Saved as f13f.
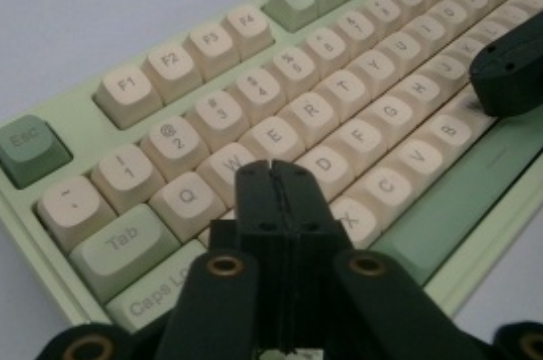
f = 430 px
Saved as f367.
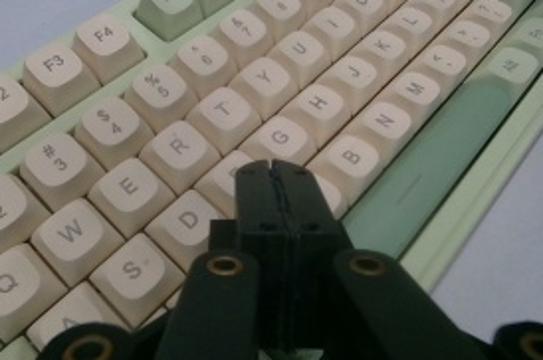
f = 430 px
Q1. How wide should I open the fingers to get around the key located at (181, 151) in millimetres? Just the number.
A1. 17

